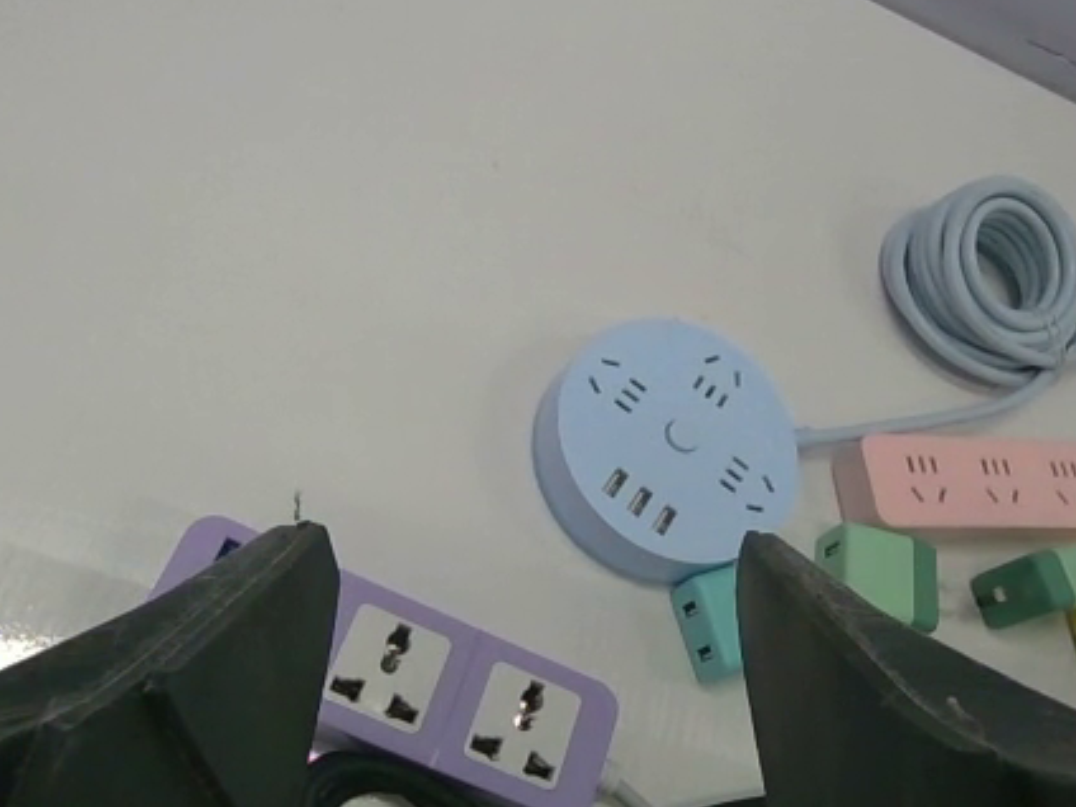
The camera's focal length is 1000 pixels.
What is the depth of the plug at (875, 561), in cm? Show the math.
Actual span: about 5.2 cm
Opposite edges: (826, 535), (937, 595)
Apparent span = sqrt((937 - 826)^2 + (595 - 535)^2) = 126 px
Depth = focal length * actual span / apparent span = 1000 * 5.2 / 126 = 41.3 cm
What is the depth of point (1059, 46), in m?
0.67
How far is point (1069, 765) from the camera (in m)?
0.06
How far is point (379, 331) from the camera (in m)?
0.41
